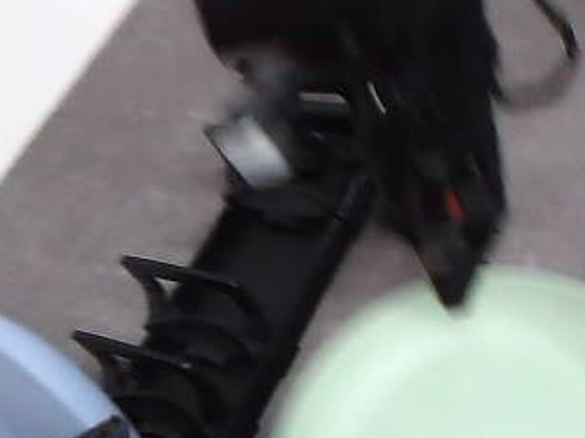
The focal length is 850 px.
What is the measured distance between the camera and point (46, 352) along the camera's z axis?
1.347ft

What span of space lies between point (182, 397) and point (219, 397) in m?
0.04

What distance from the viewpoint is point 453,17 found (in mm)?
323

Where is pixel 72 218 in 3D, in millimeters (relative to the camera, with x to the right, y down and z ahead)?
(-188, 0, 764)

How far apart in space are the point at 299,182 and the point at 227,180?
3.64 inches

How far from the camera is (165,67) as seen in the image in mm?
843

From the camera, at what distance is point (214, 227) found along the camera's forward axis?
0.64 m

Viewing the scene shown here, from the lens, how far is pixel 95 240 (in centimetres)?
73.1

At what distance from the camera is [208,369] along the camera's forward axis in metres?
0.56

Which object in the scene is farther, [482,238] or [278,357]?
[278,357]

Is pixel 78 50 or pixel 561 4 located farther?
pixel 78 50

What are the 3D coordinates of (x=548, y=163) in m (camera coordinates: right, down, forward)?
(0.167, -0.037, 0.550)

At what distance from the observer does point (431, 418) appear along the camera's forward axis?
0.41 metres

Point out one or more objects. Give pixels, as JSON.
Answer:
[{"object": "rack", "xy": [251, 286]}]

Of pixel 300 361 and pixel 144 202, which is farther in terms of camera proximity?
pixel 144 202

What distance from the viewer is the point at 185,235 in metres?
0.68

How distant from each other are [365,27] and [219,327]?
290 mm

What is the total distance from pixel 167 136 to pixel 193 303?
0.22 m
